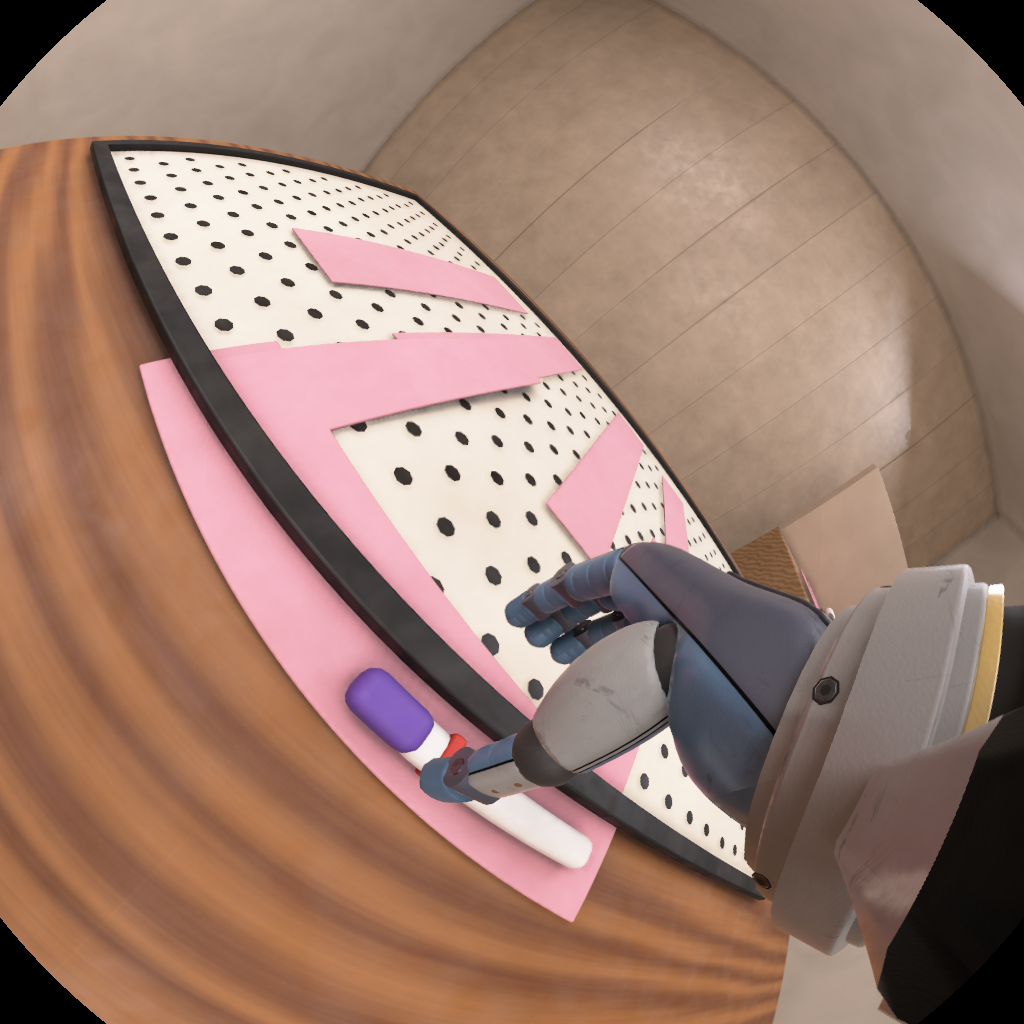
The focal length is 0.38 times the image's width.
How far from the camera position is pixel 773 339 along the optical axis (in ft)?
5.510

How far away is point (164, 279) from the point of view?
0.182 metres

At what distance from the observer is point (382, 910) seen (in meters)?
0.120

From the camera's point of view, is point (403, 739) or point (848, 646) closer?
point (848, 646)

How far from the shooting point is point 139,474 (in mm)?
150

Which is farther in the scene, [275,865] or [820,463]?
[820,463]

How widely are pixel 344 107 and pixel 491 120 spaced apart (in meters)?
0.912

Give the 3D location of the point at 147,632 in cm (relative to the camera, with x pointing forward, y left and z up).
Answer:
(12.4, 17.4, -5.7)

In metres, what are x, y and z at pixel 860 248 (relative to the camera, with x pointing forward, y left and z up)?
(1.197, -1.921, 1.452)

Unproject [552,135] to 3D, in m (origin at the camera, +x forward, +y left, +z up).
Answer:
(1.526, -0.234, 2.174)

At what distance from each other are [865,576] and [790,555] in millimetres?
656

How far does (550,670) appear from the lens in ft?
0.981

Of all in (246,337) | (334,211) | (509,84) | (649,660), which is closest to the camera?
(649,660)

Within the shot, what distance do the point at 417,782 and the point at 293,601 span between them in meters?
0.122

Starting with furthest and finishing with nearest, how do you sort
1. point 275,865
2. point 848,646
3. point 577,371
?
1. point 577,371
2. point 275,865
3. point 848,646

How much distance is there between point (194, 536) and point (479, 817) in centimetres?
23.1

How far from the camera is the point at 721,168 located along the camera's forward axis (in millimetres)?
1323

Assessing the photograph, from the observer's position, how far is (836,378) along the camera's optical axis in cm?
160.7

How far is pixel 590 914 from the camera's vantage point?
184 mm

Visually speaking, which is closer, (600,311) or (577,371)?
(577,371)

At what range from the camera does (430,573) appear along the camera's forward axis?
0.268 meters

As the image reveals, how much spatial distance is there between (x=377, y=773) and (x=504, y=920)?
0.447 feet

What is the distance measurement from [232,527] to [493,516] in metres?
0.219
